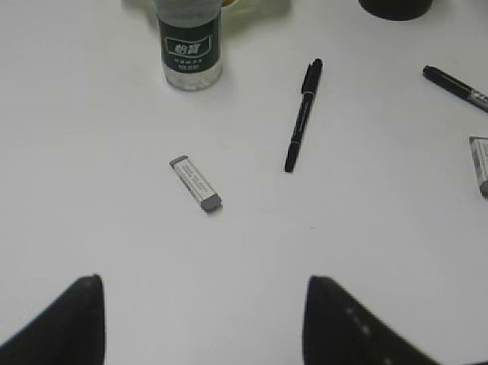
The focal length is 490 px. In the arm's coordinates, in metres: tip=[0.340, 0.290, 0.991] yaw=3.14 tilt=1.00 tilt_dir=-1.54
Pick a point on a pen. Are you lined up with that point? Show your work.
Pen: pixel (312, 79)
Going straight down, the gripper lands: below the picture
Offset right in the picture ~ 0.103 m
Offset up in the picture ~ 0.313 m
Picture right, in the arm's axes = (cos(yaw), sin(yaw)) = (cos(3.14), sin(3.14)) = (-1.000, 0.002)
Picture up, in the arm's axes = (-sin(yaw), cos(yaw)) = (-0.002, -1.000)
Move = offset right * picture right + offset up * picture up = 0.103 * (-1.000, 0.002) + 0.313 * (-0.002, -1.000) = (-0.104, -0.313) m
Target = tip + move = (0.340, 0.290) + (-0.104, -0.313) = (0.236, -0.023) m
Length of the move = sqrt((-0.104)**2 + (-0.313)**2) = 0.330 m
Lined up (within 0.02 m)? 0.330 >= 0.02, so no
